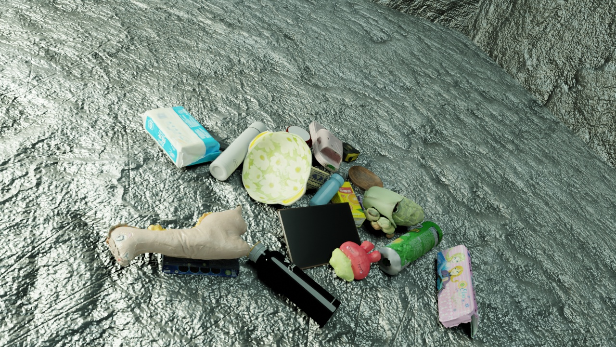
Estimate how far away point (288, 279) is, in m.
0.87
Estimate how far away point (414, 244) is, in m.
1.09
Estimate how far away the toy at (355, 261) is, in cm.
102.6
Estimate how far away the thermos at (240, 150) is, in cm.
115.3
